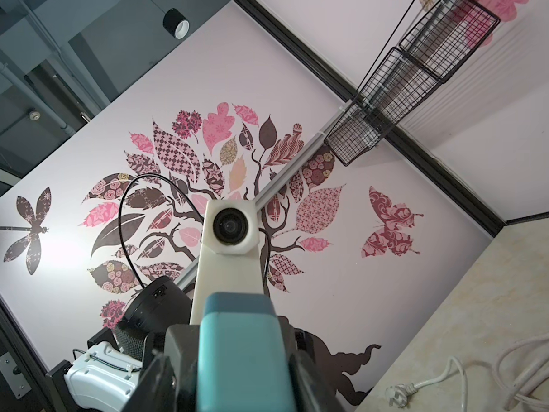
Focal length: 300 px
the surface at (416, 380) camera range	610 mm
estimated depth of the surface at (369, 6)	679 mm
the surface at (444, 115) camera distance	758 mm
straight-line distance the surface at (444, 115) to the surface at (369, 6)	287 mm
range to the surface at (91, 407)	370 mm
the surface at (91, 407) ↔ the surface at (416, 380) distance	545 mm
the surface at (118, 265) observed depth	733 mm
